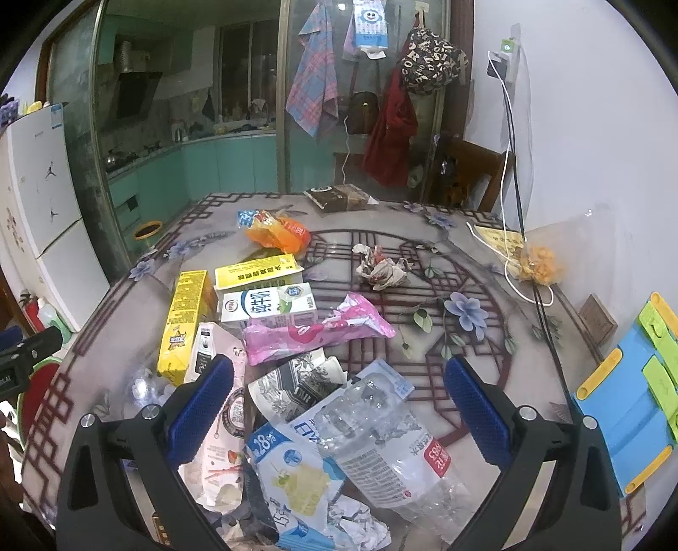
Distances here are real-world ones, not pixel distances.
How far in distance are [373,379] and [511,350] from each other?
214mm

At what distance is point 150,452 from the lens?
0.141 feet

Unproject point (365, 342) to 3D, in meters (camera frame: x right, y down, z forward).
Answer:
(0.030, 0.067, 0.303)

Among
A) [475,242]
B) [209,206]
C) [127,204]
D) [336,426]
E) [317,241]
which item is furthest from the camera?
[127,204]

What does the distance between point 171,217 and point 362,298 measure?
104.47 inches

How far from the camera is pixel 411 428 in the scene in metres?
0.138

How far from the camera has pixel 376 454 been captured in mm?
130

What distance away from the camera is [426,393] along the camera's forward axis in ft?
0.818

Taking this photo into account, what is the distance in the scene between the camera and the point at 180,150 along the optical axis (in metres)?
2.083

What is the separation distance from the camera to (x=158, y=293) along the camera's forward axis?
1.125 ft

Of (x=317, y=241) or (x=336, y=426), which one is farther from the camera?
(x=317, y=241)

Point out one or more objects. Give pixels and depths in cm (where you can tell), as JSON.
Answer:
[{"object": "blue-and-white wrapper", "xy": [293, 475], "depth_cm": 13.9}, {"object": "crushed clear bottle", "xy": [394, 449]}, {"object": "table", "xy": [431, 325], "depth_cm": 32.8}, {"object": "yellow box", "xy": [187, 324], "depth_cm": 22.3}, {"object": "white milk carton", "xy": [267, 307], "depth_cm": 28.4}, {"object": "crumpled silver wrapper", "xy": [360, 523]}]

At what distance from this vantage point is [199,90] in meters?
2.100

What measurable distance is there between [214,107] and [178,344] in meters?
3.286

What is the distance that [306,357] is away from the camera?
24.7 cm

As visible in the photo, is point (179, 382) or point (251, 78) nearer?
point (179, 382)

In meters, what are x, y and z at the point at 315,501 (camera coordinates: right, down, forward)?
(-0.016, 0.138, 0.124)

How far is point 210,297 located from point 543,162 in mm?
756
